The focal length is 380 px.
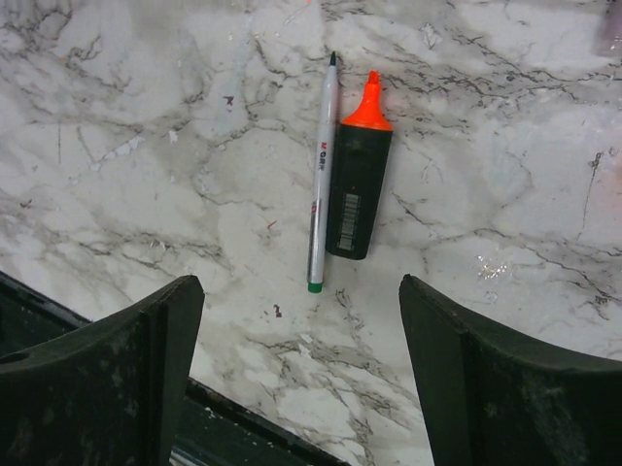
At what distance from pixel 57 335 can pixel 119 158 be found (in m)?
0.186

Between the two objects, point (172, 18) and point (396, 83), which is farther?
point (172, 18)

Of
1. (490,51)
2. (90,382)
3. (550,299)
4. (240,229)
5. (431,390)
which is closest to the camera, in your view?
(90,382)

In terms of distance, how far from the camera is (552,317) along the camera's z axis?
20.6 centimetres

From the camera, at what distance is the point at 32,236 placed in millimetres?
306

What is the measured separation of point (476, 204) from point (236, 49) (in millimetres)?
158

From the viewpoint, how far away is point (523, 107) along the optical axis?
7.15 inches

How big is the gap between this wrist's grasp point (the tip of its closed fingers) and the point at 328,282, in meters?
0.092

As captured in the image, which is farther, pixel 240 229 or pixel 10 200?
pixel 10 200

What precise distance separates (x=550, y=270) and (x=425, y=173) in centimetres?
8.3

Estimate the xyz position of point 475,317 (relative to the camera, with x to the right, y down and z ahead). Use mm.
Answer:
(42, 21, 97)

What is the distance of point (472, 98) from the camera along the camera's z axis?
187 mm

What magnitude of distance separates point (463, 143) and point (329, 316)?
0.131 meters

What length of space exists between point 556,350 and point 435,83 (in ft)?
0.494

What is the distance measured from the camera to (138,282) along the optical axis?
28.7 centimetres

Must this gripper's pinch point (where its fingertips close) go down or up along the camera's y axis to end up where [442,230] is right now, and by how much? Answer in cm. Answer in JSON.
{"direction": "up", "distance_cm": 2.2}

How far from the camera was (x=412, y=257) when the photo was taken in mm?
219

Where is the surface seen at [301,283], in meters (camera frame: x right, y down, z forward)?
(-0.008, 0.031, 0.246)

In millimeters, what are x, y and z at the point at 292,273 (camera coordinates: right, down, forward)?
(-14, 24, 245)

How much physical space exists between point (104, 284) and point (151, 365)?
0.232m

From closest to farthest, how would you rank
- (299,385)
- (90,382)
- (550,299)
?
(90,382) < (550,299) < (299,385)

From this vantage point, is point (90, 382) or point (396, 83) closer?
point (90, 382)

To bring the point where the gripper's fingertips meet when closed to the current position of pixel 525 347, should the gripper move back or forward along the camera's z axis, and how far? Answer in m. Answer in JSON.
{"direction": "back", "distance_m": 0.071}

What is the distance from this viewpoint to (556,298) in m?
0.202

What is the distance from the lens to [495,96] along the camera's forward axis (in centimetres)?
18.4

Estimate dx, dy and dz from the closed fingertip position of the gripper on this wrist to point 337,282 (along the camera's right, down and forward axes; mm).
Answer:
(21, 10, 89)

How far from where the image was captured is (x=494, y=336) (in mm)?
85
